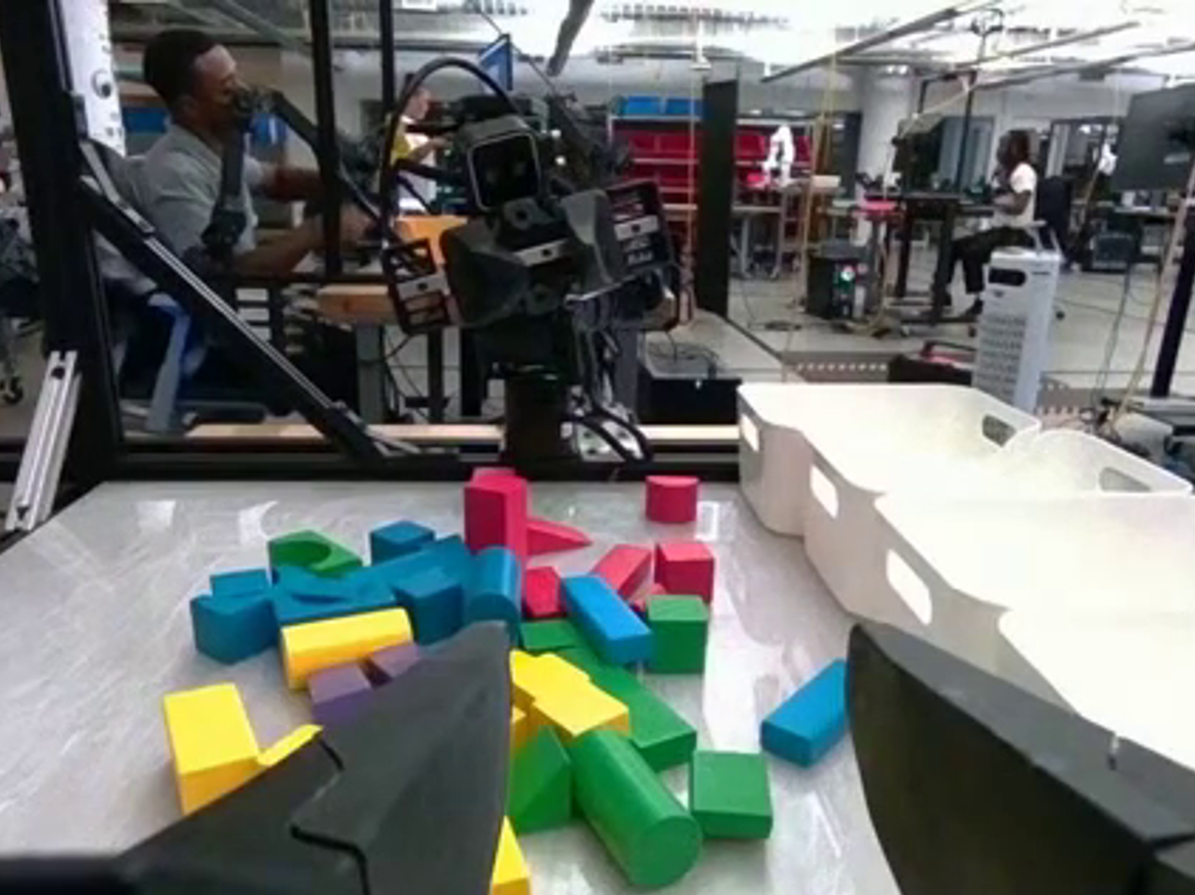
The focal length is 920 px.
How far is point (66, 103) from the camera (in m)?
0.672
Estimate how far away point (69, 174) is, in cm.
68.7
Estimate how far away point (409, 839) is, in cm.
6.6
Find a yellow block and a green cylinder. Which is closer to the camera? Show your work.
Yellow block: at (329, 641), depth: about 44.0 cm
Green cylinder: at (649, 834), depth: about 31.8 cm
Depths: 31.8 < 44.0
Closer: green cylinder
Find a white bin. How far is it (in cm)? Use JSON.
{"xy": [1153, 553], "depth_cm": 49.8}
